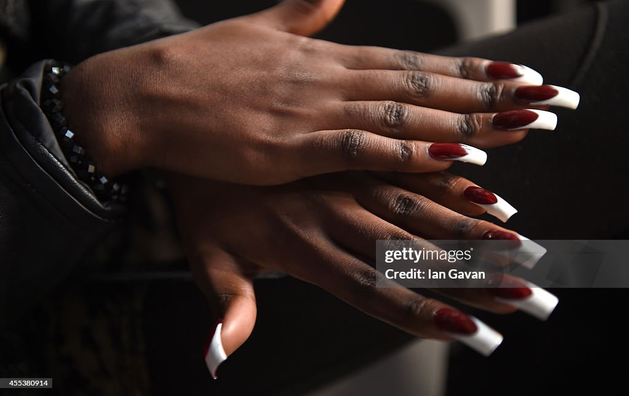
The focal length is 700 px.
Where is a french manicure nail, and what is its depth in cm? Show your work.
Position in the image: (525, 297)
Edge pixels: (488, 288), (554, 308)
Apparent size = sqrt((554 - 488)^2 + (308 - 288)^2) = 69 px
Real size ≈ 2.8 cm
Distance from the camera = focal length * real size / apparent size = 700 * 2.8 / 69 = 28.4 cm
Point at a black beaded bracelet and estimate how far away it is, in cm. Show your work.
Position in the image: (69, 141)
Edge pixels: (45, 71), (106, 200)
Apparent size = sqrt((106 - 45)^2 + (200 - 71)^2) = 143 px
Real size ≈ 6.8 cm
Distance from the camera = focal length * real size / apparent size = 700 * 6.8 / 143 = 33.3 cm
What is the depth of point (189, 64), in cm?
34.1
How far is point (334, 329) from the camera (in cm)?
37.3
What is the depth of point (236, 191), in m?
0.34
